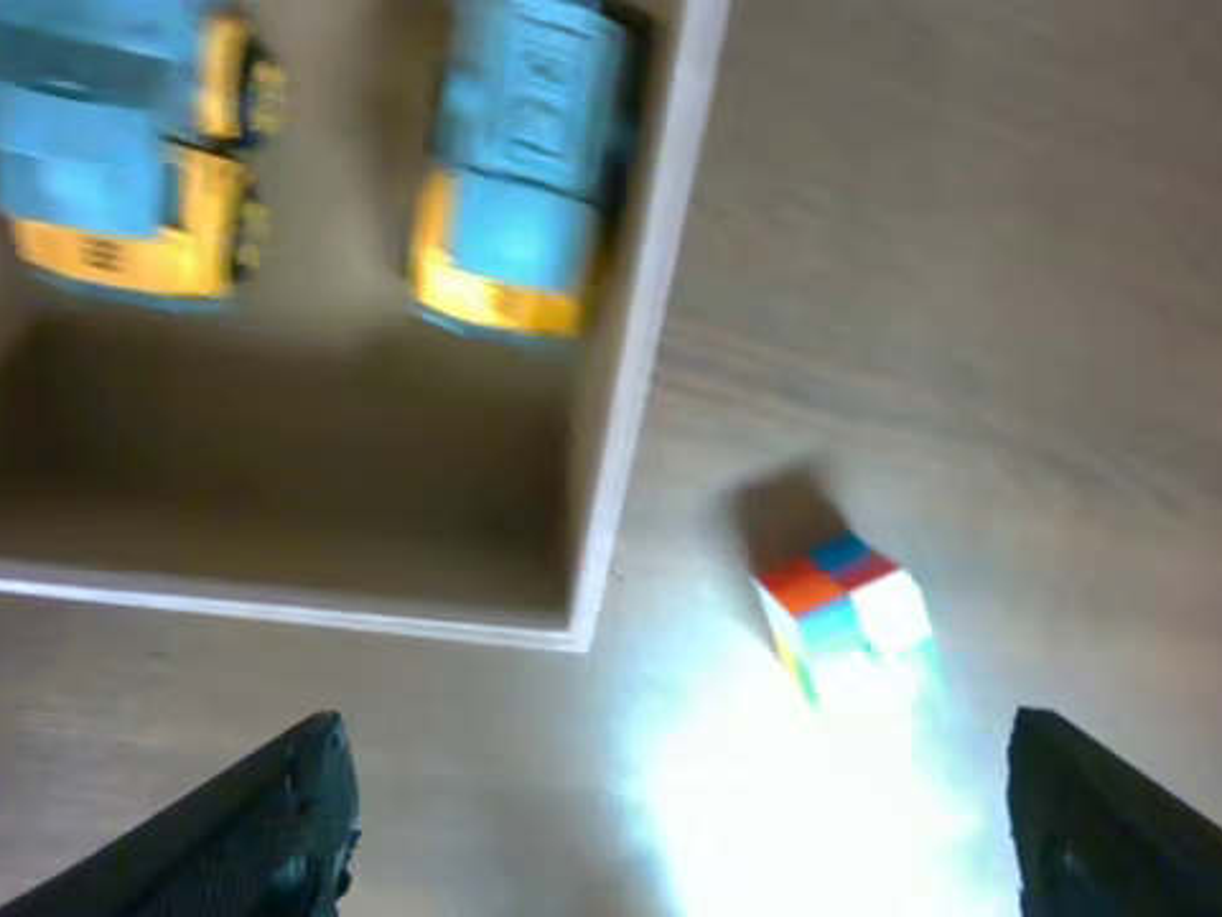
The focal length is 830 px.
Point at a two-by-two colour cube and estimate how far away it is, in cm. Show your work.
Location: (846, 607)
Endpoints: (815, 550), (875, 676)
Size in pixels = sqrt((875 - 815)**2 + (676 - 550)**2) = 140 px
Physical size ~ 5.8 cm
Depth = focal length * physical size / size in pixels = 830 * 5.8 / 140 = 34.4 cm
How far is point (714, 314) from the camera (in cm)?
33.0
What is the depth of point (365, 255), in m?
0.295
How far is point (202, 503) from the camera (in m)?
0.298
